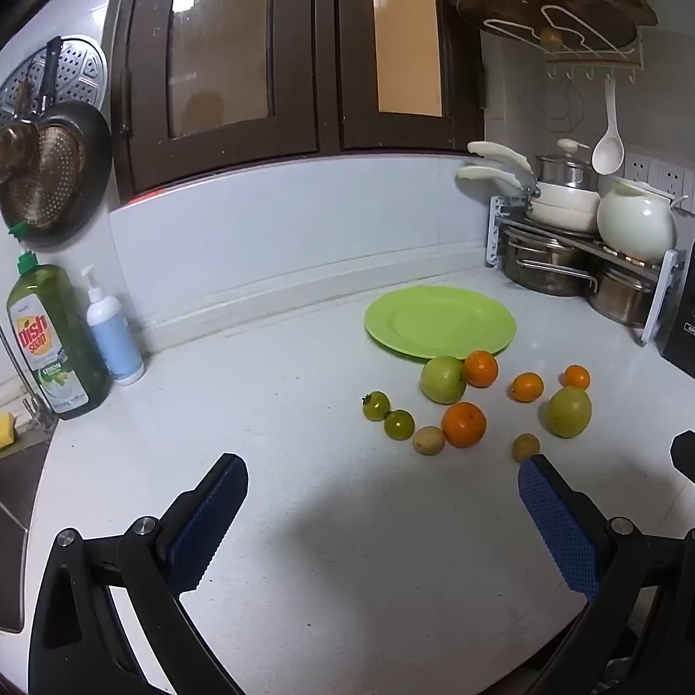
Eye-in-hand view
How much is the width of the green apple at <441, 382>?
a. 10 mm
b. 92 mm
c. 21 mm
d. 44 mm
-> d. 44 mm
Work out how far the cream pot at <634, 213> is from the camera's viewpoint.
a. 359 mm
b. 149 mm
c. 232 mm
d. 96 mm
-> a. 359 mm
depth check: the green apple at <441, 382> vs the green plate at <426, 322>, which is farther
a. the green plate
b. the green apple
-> a. the green plate
